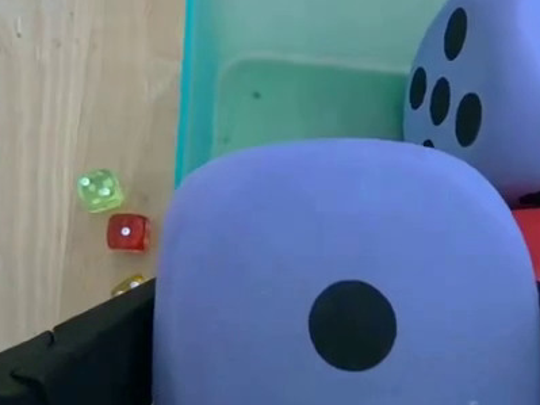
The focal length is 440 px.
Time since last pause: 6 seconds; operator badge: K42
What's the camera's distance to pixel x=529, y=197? 132 millimetres
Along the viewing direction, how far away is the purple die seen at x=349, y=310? 76 millimetres
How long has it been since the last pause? It has been 6 seconds since the last pause.
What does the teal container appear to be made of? It appears to be made of translucent plastic.
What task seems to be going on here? Handling dice
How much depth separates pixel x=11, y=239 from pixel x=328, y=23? 33 millimetres
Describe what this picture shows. Two big purple dice with black dots are near a translucent teal container, with a few small colorful dice on a light wood-grain surface to the left.
